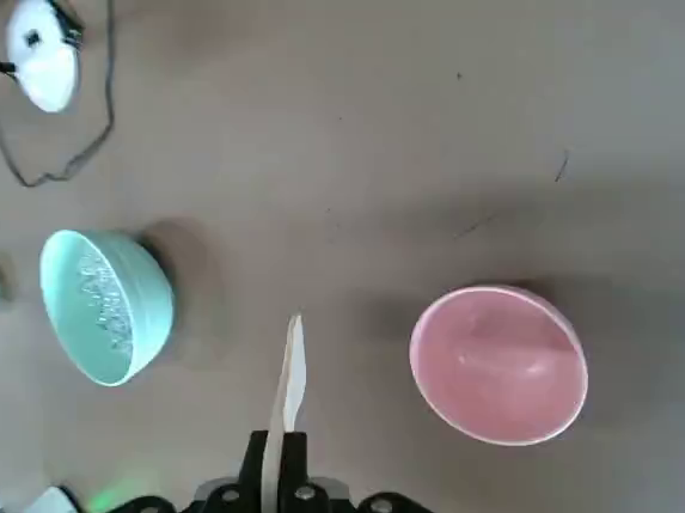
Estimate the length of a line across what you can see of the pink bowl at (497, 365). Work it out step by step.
True span ≈ 11.8 cm
Opposite edges: (410, 365), (586, 365)
Span in the image = 586 − 410 = 176 px
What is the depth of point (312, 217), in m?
0.446
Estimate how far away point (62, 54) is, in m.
0.578
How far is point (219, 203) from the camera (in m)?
0.514
